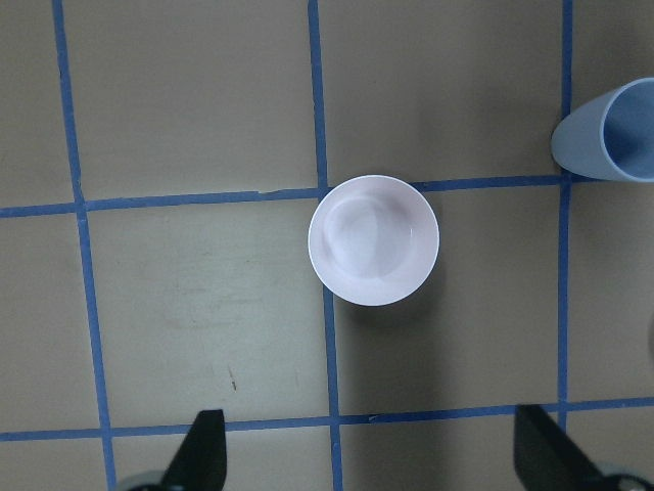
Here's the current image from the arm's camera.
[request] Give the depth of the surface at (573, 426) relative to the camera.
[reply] ~50.1 cm.
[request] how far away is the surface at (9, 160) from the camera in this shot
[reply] ~45.9 cm.
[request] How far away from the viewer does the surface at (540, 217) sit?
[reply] ~47.3 cm.
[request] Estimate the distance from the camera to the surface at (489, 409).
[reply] ~49.8 cm.
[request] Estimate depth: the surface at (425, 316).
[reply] ~48.4 cm.
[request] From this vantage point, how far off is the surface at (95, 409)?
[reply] ~49.3 cm.
